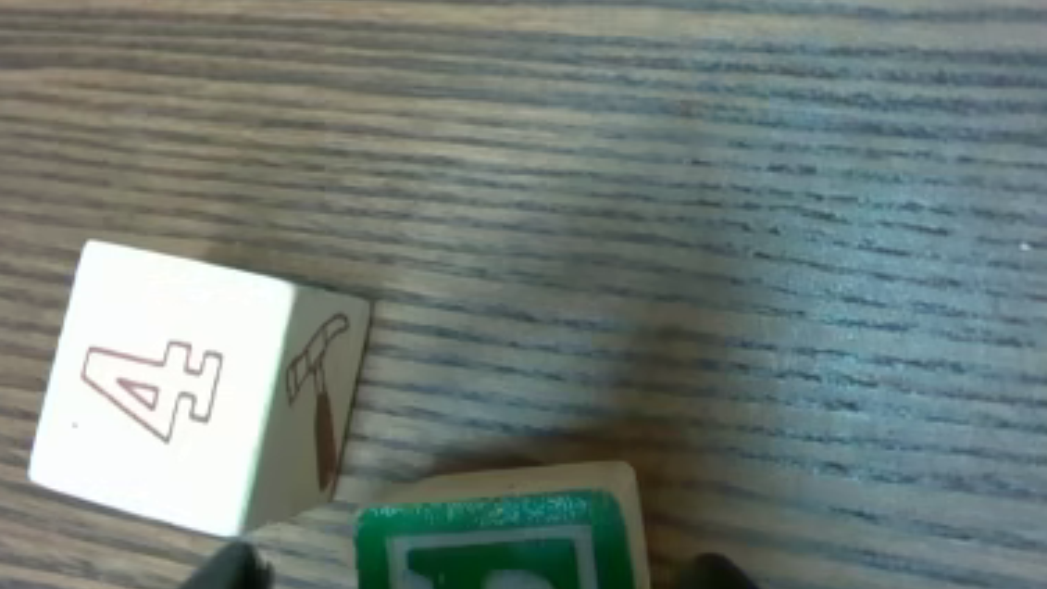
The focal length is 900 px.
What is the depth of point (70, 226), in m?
0.147
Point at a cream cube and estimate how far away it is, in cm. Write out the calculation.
Position in the image: (198, 407)
Edge pixels: (170, 521), (230, 269)
Apparent span = √((230 - 170)² + (521 - 269)²) = 259 px
True span ≈ 3.0 cm
Depth = focal length × true span / apparent span = 900 × 3.0 / 259 = 10.4 cm
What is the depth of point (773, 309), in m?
0.124
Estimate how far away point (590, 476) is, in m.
0.108
